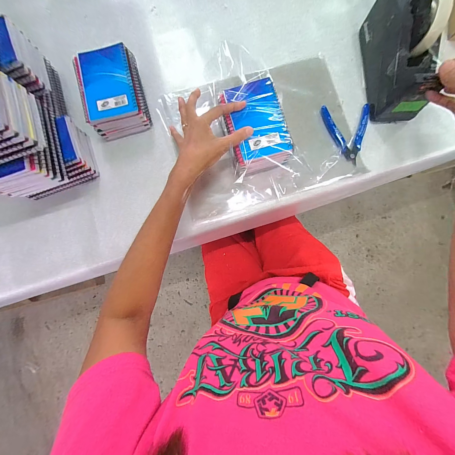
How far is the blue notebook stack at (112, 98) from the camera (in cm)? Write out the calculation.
Opposite edges: (100, 48), (123, 138)
Real size ≈ 17.1 cm
Size in the image = sqrt((123 - 100)^2 + (138 - 48)^2) = 93 px
Focal length ≈ 210 px
Distance = focal length * real size / size in the image = 210 * 17.1 / 93 = 38.6 cm
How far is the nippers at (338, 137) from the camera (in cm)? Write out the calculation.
Opposite edges: (322, 106), (354, 164)
Real size ≈ 12.5 cm
Size in the image = sqrt((354 - 322)^2 + (164 - 106)^2) = 66 px
Distance = focal length * real size / size in the image = 210 * 12.5 / 66 = 39.8 cm
